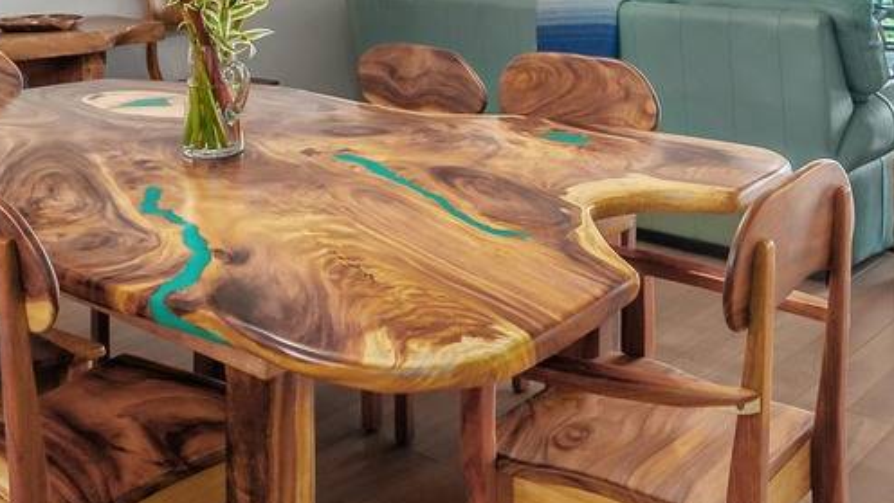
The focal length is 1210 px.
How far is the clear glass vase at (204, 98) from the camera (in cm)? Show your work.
Endpoints: (208, 44), (200, 160)
Real size ≈ 19.4 cm
Size in the image = sqrt((208 - 200)^2 + (160 - 44)^2) = 116 px
Distance from the camera = focal length * real size / size in the image = 1210 * 19.4 / 116 = 202.4 cm
